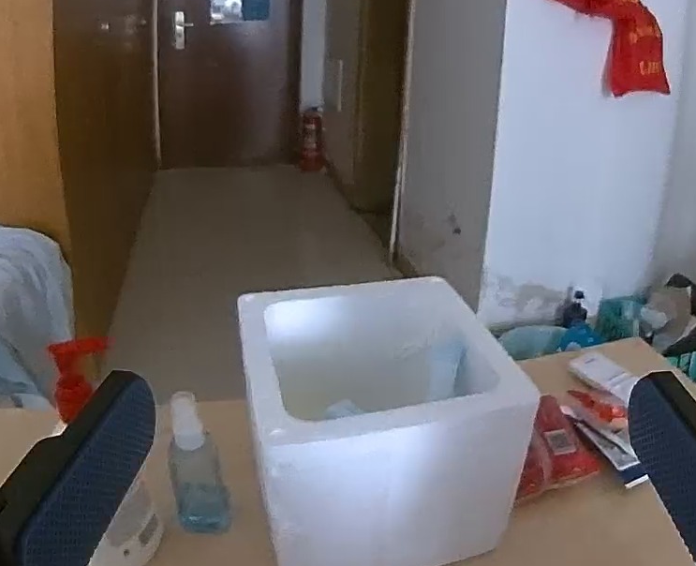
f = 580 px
white bottle in frame = yes
